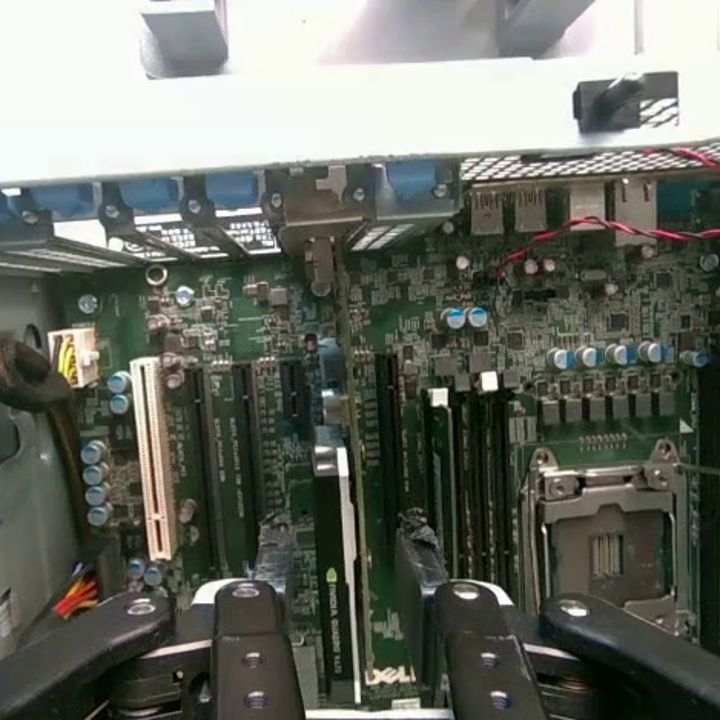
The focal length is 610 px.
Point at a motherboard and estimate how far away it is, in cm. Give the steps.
Position in the image: (487, 406)
Edges: (91, 521), (697, 390)
Size in the image = sqrt((697 - 91)^2 + (521 - 390)^2) = 620 px
Actual size: about 27.3 cm
Distance = focal length * actual size / size in the image = 610 * 27.3 / 620 = 26.9 cm
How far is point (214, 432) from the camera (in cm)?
26.3
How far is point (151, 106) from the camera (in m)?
0.109
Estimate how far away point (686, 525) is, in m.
0.273
